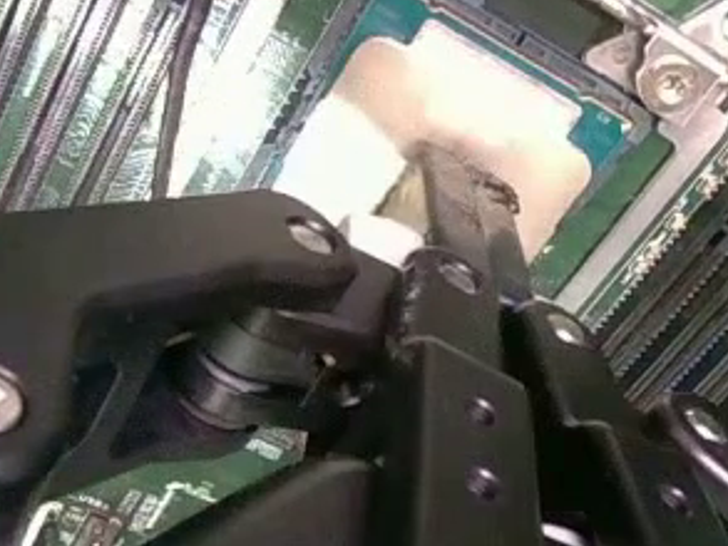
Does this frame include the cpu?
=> Yes
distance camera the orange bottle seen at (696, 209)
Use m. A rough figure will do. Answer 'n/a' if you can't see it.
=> n/a
